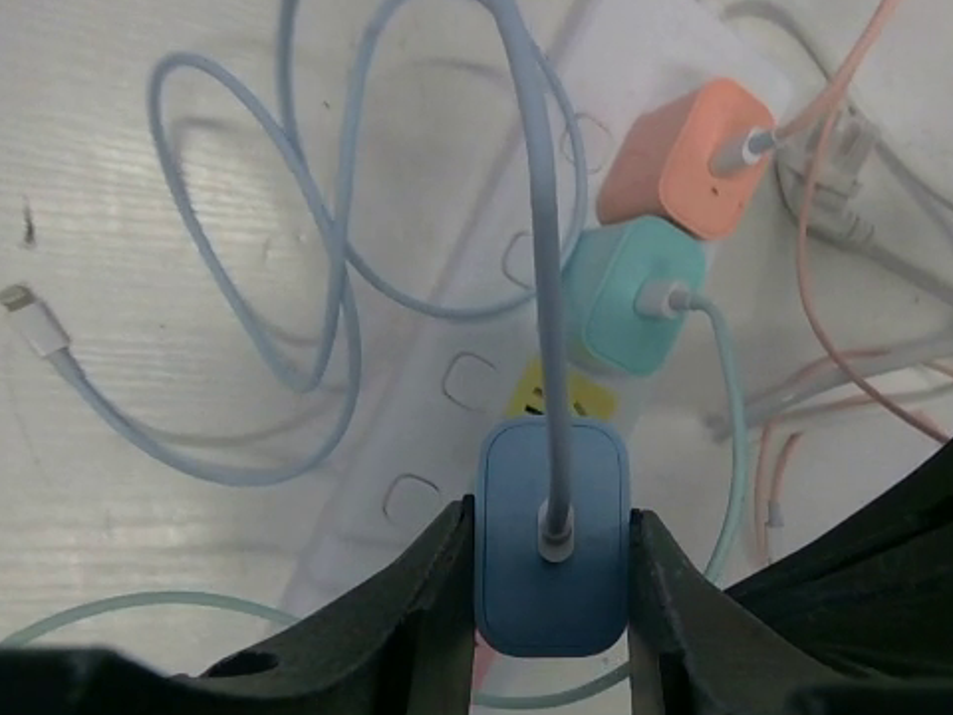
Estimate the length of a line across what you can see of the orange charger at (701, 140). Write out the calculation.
Physical size ≈ 4.3 cm
Edges: (664, 217), (732, 80)
Size in the image = √((732 - 664)² + (217 - 80)²) = 153 px
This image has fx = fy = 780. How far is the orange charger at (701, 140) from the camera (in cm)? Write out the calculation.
Distance = focal length · physical size / size in the image = 780 · 4.3 / 153 = 21.9 cm
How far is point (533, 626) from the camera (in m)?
0.089
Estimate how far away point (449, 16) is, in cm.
25.2
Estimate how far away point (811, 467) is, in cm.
33.7
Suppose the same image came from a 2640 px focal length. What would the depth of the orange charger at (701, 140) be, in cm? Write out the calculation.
Distance = focal length · physical size / size in the image = 2640 · 4.3 / 153 = 74.2 cm
